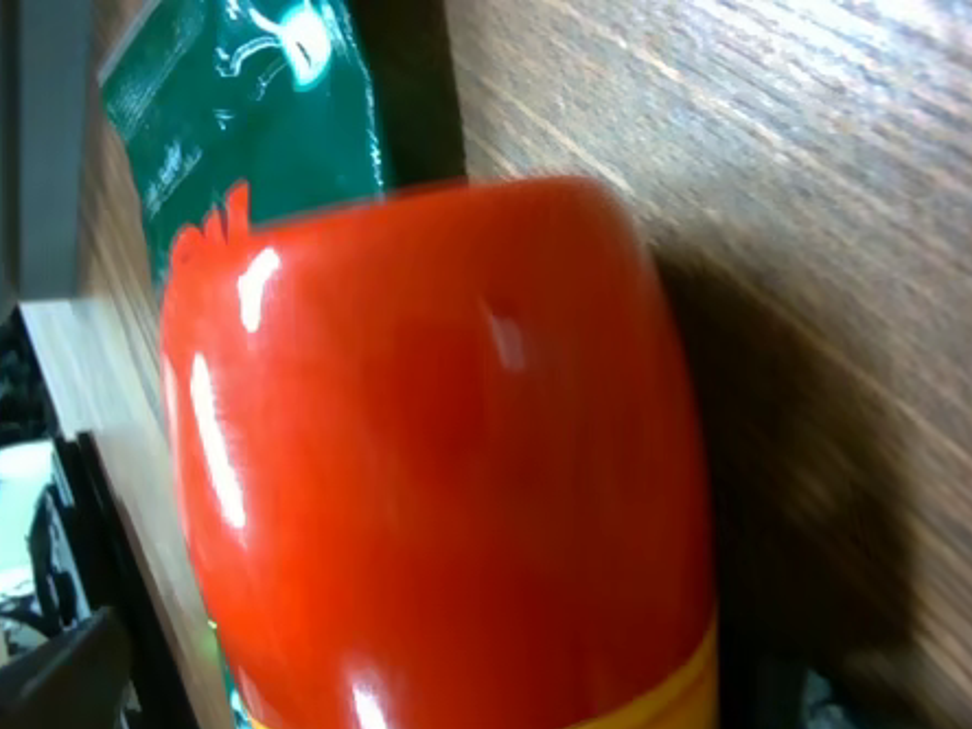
[INFO] shift to point the jaws at the bottle: right: 0.3cm; up: 3.6cm
[INFO] the bottle z distance from camera: 6.6cm
